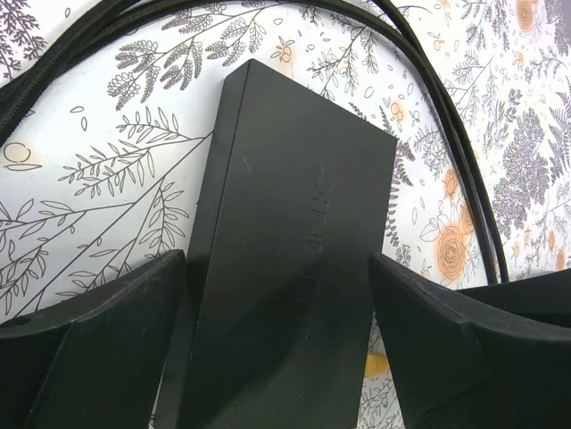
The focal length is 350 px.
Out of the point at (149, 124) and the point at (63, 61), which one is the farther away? the point at (149, 124)
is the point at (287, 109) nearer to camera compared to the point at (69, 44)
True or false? false
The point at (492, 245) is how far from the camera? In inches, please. 12.3 inches
